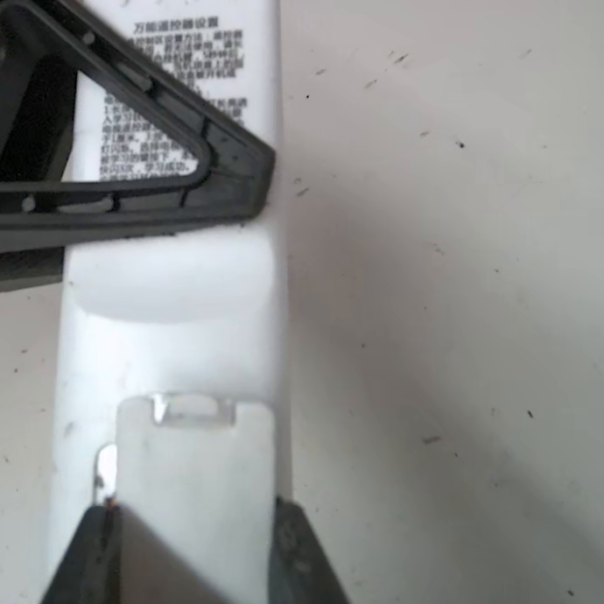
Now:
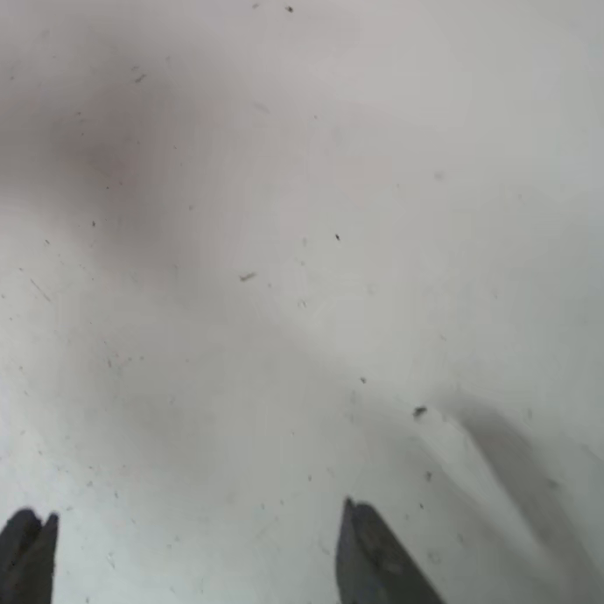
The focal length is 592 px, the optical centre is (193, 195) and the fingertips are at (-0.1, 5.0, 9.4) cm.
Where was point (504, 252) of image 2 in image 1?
out of view
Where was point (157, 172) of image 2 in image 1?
[327, 300]
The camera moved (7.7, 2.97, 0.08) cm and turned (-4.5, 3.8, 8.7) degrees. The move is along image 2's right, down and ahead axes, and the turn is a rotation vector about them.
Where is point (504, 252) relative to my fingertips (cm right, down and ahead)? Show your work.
Match in image 1: out of view, so can't triangulate
Estimated depth ~ 26.2 cm
Right of the camera = (x - centre x) * depth / focal length = (504 - 193) * 26.2 / 592 = 13.8 cm
Down from the camera = (y - centre y) * depth / focal length = (252 - 195) * 26.2 / 592 = 2.5 cm
Offset = (right, down, depth) - fingertips = (13.8, 2.5, 26.2) - (-0.1, 5.0, 9.4) = (13.9, -2.5, 16.8) cm
Between the fingers? no
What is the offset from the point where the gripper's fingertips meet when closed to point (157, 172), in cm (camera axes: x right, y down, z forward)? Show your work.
Match in image 1: (327, 300)
Lens distortion: small
Without the rotation = (327, 300) rotated by (4.5, -3.8, -8.7) degrees = (296, 234)
Disparity in x = 296 - 157 = 139 px
Pixels from centre = 296 - 193 = 103 px
Depth = (focal length * move right - pixels from centre * move ahead) / disparity = (592 * 7.7 - 103 * 0.08) / 139 = (4558.4 - 8.24) / 139 = 4550.16 / 139 = 32.7 cm
Right of the camera = (x - centre x) * depth / focal length = (157 - 193) * 32.7 / 592 = -2.0 cm
Down from the camera = (y - centre y) * depth / focal length = (172 - 195) * 32.7 / 592 = -1.3 cm
Offset = (right, down, depth) - fingertips = (-2.0, -1.3, 32.7) - (-0.1, 5.0, 9.4) = (-1.9, -6.3, 23.3) cm
Between the fingers? no
